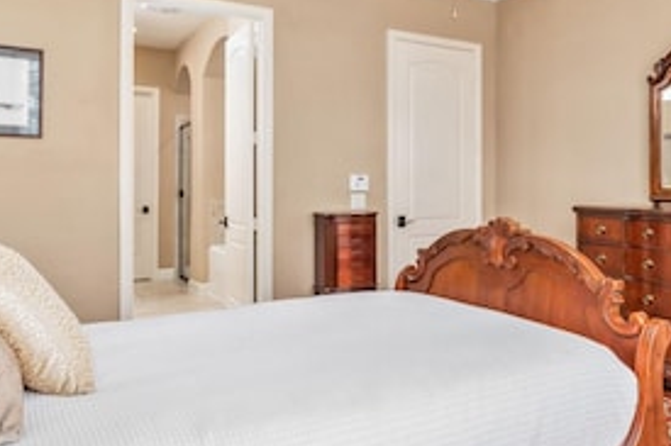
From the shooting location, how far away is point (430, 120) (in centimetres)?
511

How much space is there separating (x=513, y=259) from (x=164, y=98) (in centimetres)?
677

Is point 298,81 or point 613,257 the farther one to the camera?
point 298,81

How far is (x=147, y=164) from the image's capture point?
27.0 feet

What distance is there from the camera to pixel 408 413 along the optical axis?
1.44 meters

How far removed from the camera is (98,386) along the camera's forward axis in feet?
5.84

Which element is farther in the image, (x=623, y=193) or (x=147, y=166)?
(x=147, y=166)

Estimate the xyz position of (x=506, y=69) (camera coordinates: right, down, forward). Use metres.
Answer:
(1.44, -1.29, 5.25)

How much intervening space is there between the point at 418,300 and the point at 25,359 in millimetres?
1296

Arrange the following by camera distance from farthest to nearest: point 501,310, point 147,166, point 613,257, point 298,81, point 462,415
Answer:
point 147,166
point 298,81
point 613,257
point 501,310
point 462,415

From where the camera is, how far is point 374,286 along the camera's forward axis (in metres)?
4.76

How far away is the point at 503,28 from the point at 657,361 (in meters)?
4.15

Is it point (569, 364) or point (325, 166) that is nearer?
point (569, 364)

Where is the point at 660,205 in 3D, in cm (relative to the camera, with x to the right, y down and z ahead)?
(207, -10, 381)

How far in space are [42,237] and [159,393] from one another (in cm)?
277

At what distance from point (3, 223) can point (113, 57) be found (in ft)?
3.53

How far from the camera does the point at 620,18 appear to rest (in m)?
4.10

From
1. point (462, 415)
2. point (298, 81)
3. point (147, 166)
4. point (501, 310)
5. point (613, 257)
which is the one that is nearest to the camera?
point (462, 415)

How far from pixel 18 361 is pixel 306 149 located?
125 inches

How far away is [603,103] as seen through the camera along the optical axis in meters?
4.27

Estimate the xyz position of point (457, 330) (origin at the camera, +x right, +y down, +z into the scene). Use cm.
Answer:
(39, 33, 200)

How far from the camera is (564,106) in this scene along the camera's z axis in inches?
182

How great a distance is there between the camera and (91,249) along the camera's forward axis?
4237mm
